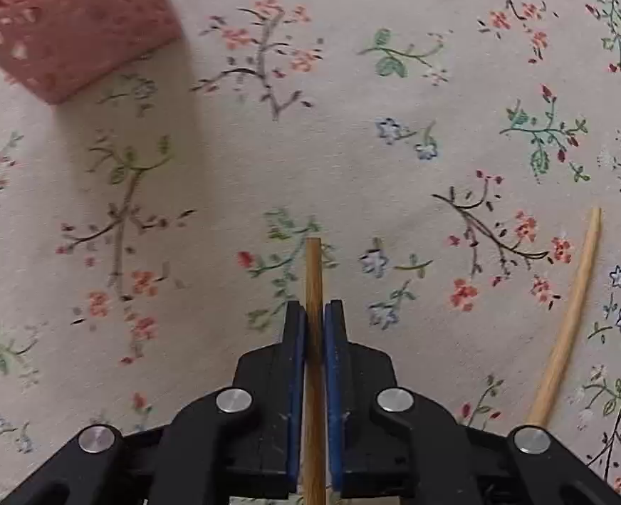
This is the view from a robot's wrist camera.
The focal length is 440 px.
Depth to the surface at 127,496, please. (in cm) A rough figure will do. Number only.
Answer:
6
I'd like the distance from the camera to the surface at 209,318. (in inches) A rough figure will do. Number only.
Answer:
6
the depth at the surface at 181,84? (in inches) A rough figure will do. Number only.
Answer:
6
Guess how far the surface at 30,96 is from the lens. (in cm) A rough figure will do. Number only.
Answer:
16
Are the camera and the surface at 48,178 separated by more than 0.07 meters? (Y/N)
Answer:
Y.
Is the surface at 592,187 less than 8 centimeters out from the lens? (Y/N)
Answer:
N.
